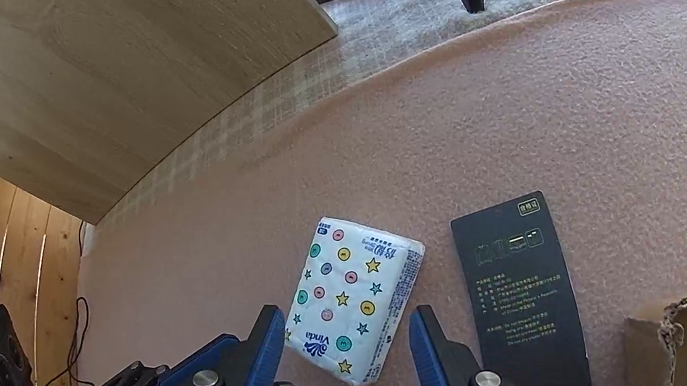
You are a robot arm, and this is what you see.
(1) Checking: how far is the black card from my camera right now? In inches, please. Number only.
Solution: 5.5
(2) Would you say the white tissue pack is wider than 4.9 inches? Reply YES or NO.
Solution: NO.
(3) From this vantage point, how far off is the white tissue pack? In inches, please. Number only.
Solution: 6.2
